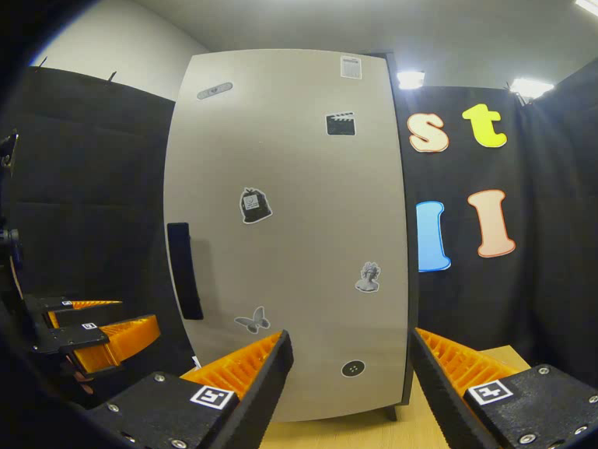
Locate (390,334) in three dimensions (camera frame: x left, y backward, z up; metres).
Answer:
(-0.134, -0.334, -0.195)

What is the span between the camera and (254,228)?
0.998ft

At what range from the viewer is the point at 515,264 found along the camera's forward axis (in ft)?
2.359

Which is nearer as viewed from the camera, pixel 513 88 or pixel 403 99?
pixel 403 99

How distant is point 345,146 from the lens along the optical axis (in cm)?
32.8

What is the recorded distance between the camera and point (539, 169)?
681mm

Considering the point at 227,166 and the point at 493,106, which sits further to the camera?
the point at 493,106

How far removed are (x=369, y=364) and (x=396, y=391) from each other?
0.111 m

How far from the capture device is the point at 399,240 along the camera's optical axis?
0.341 m

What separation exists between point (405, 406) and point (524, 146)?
4.317 feet

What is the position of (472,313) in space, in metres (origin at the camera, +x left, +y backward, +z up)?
(-0.671, -0.760, -0.415)

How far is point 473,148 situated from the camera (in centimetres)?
88.4

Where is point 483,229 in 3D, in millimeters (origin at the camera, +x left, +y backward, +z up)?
(-740, -811, -24)

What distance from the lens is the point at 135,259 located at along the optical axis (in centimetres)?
114.6

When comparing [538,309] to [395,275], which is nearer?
[395,275]

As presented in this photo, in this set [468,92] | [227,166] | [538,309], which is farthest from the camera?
[468,92]

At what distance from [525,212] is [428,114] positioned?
71.5 cm

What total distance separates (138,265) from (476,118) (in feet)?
6.442

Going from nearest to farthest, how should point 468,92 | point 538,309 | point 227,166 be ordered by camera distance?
point 227,166, point 538,309, point 468,92

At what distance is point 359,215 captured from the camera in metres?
0.331

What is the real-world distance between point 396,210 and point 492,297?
2.695 ft

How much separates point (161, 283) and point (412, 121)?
1597 millimetres

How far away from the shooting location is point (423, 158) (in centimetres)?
96.0
